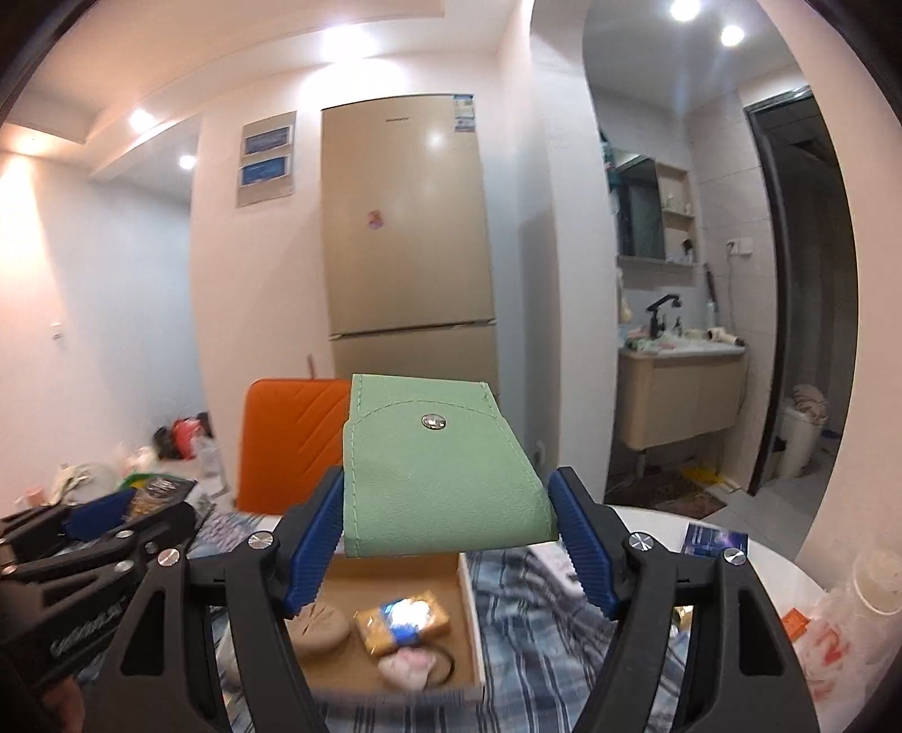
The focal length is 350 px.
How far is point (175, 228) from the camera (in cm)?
223.8
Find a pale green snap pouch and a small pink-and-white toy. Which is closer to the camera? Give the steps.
Pale green snap pouch: at (440, 463), depth ≈ 12.4 cm
Small pink-and-white toy: at (411, 666), depth ≈ 22.1 cm
Compare the depths: 12.4 < 22.1
Closer: pale green snap pouch
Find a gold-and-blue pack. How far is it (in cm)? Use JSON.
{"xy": [402, 621], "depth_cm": 27.9}
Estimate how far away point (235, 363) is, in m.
1.521
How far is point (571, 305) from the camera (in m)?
1.154
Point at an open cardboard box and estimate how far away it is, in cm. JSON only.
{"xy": [470, 614], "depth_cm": 27.4}
